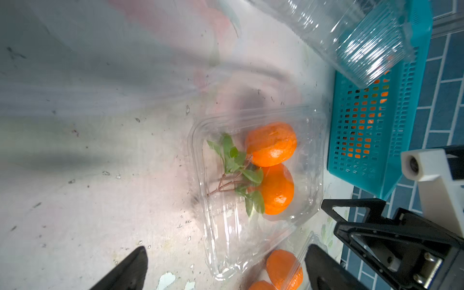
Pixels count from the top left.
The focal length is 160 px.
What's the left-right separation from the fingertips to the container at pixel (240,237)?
2.0 centimeters right
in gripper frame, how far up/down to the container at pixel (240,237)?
12.3 centimeters down
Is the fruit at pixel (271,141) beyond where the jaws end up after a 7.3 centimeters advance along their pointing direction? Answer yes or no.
yes
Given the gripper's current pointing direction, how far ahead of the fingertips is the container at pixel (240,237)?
10.0 centimeters
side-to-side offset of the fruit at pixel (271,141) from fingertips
5.7 centimeters right
